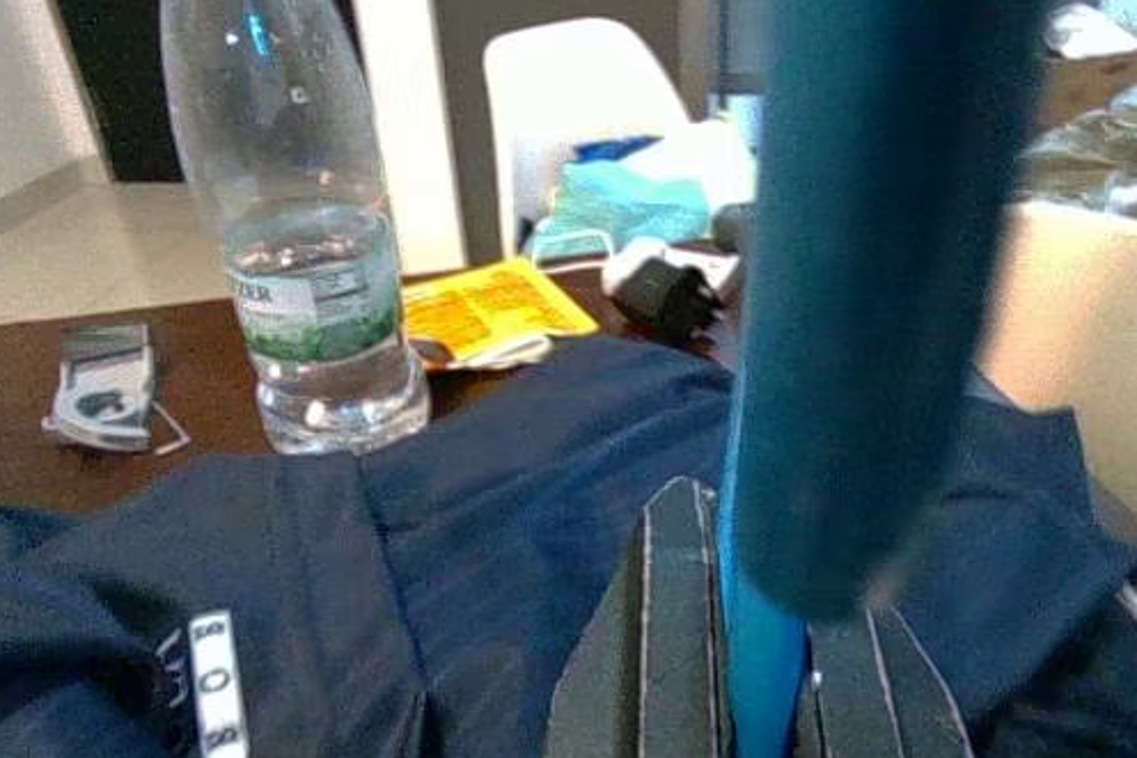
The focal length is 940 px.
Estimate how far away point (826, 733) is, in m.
0.069
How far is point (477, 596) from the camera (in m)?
0.260
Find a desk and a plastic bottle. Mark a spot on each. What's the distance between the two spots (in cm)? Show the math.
Desk: at (24, 475), depth ≈ 42.3 cm
Plastic bottle: at (287, 220), depth ≈ 33.5 cm
Offset in the image plane ≈ 18.6 cm
Depth offset = 42.3 - 33.5 = 8.8 cm
Total distance = sqrt(offset in the image plane^2 + depth offset^2) = sqrt(18.6^2 + 8.8^2) = 20.6 cm
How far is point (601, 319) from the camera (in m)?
0.517
